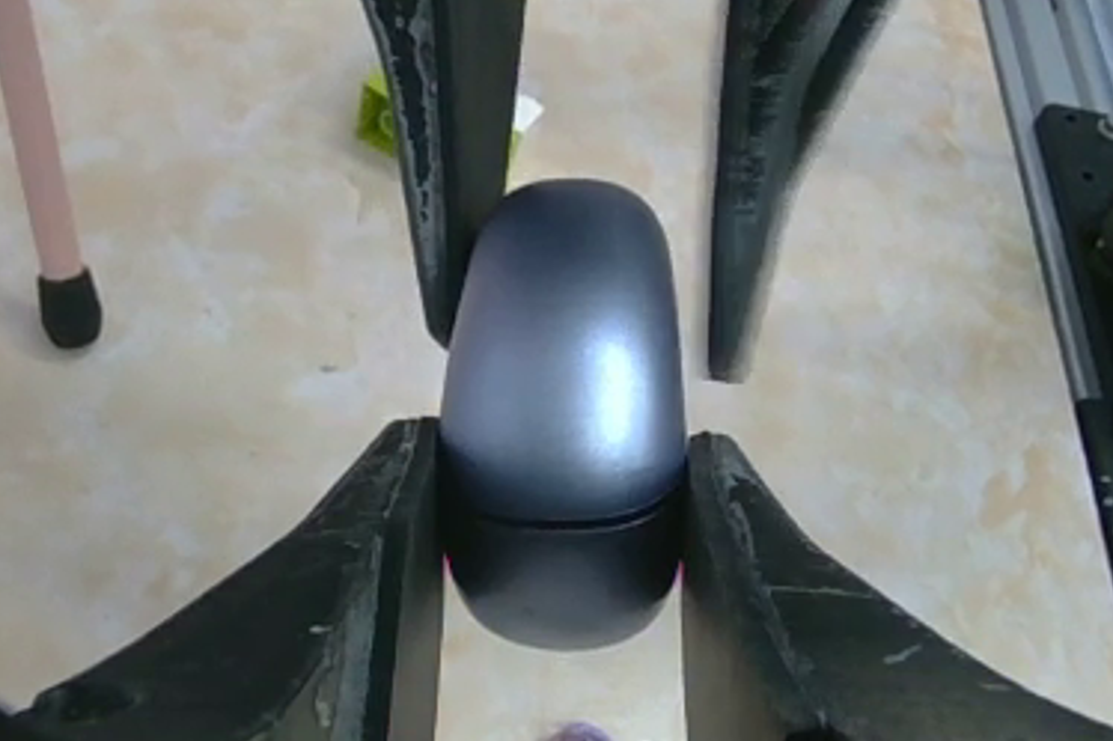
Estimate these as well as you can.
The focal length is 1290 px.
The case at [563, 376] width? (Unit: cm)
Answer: 2.6 centimeters.
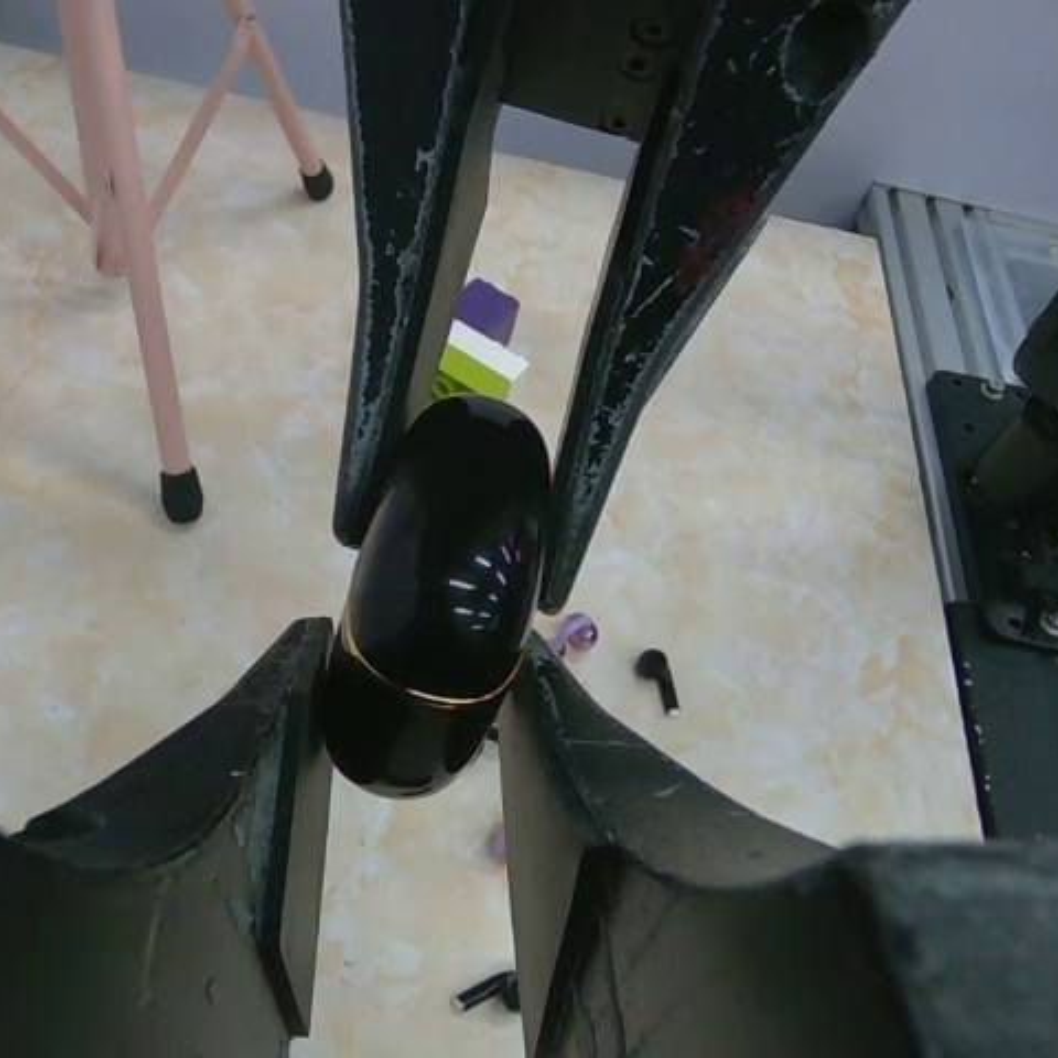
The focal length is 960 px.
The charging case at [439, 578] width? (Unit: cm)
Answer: 2.2 centimeters.
